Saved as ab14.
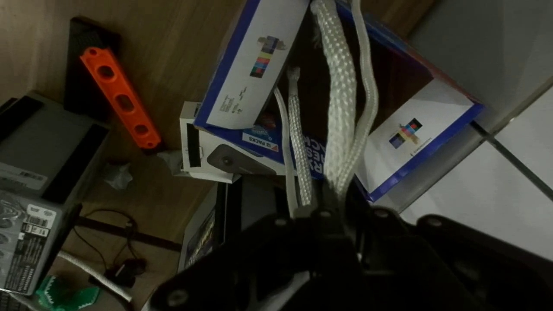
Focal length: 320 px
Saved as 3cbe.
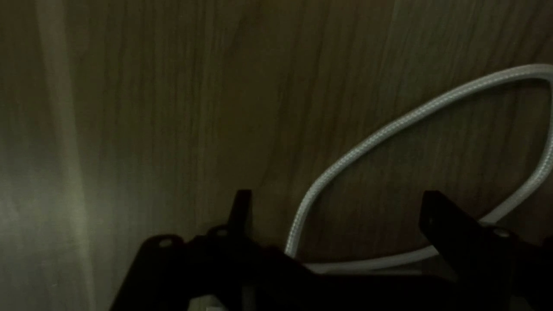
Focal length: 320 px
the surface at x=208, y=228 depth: 192 mm
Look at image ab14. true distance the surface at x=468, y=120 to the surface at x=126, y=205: 654 mm
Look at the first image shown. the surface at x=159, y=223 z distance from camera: 732 mm
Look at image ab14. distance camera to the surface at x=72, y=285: 838 mm
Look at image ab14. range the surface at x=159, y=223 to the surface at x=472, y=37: 689 mm
